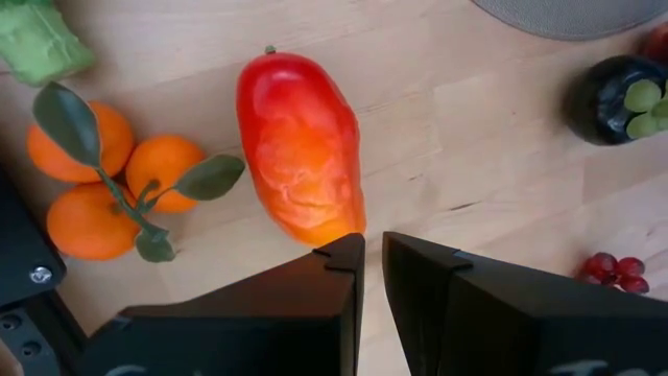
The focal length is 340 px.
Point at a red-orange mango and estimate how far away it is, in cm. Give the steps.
Pixel: (301, 146)
Opposite edges: (245, 158), (359, 136)
Apparent size = sqrt((359 - 245)**2 + (158 - 136)**2) = 116 px
Physical size ~ 5.8 cm
Depth = focal length * physical size / apparent size = 340 * 5.8 / 116 = 17.0 cm
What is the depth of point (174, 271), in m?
0.206
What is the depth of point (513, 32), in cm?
23.0
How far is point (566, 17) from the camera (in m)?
0.238
